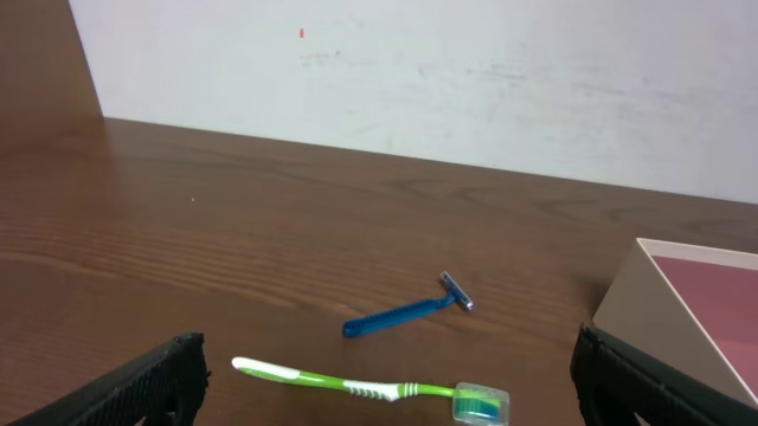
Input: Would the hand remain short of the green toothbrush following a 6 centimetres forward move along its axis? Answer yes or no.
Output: Yes
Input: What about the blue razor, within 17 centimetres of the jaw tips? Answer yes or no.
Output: No
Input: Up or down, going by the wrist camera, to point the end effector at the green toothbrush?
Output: Down
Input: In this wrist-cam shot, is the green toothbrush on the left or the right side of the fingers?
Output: Right
